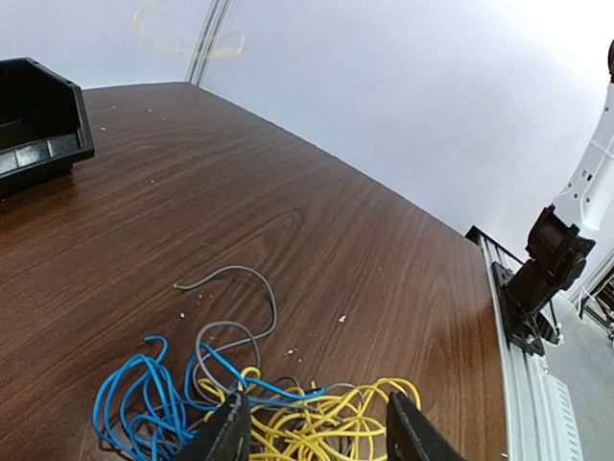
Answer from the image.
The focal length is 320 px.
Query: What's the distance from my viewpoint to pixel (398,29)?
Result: 48.8cm
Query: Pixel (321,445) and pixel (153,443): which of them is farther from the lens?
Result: pixel (321,445)
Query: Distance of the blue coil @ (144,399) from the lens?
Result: 13.7cm
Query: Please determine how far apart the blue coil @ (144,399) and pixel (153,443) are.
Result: 2.6cm
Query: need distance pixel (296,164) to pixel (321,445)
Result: 39.4cm
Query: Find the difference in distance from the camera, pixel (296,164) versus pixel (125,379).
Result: 32.9cm
